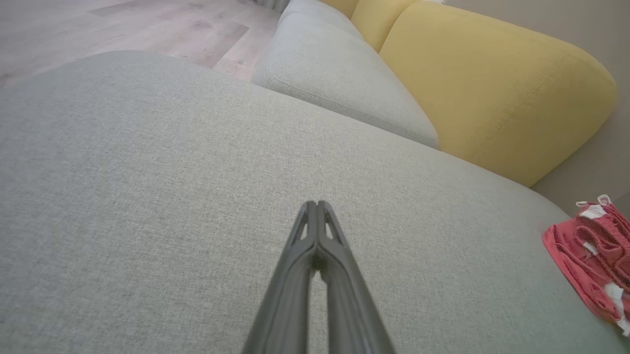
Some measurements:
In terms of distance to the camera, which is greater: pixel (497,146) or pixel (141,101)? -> pixel (497,146)
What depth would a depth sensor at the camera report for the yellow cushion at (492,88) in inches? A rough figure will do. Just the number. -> 25
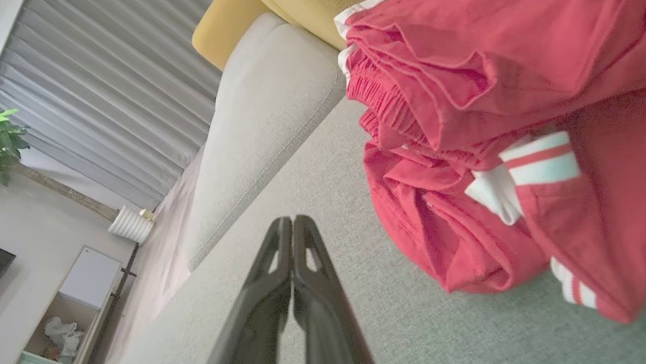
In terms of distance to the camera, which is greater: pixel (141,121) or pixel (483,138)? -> pixel (141,121)
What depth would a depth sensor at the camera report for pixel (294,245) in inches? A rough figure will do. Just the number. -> 3
